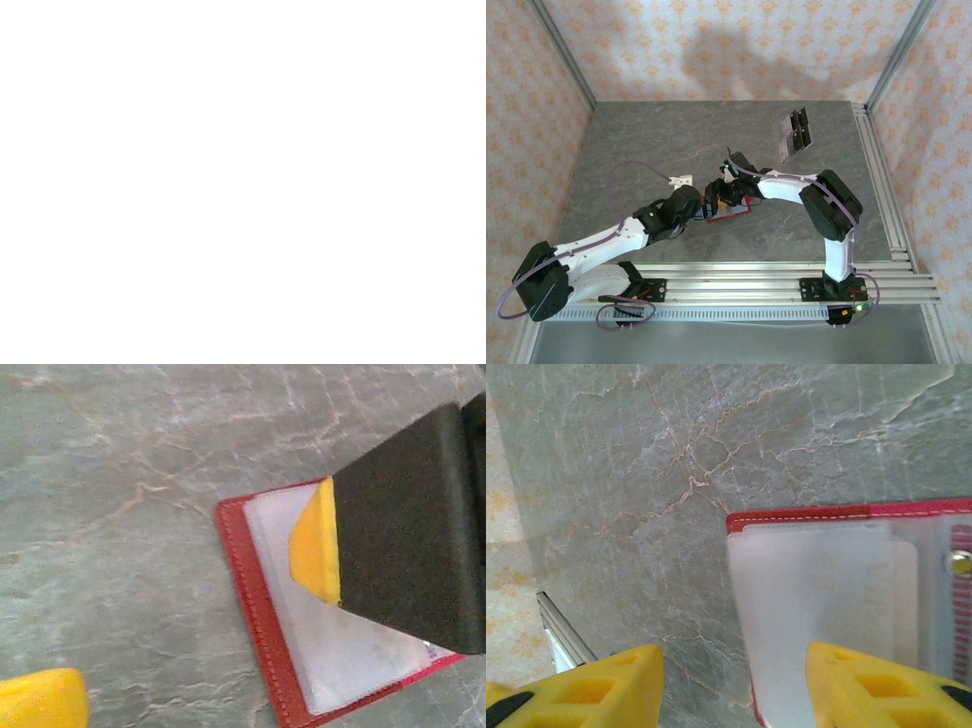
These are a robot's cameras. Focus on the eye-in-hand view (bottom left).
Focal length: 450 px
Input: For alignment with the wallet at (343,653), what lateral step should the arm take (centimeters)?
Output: Something like 1.6cm right.
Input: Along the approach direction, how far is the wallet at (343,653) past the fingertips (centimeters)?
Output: About 8.0cm along the axis.
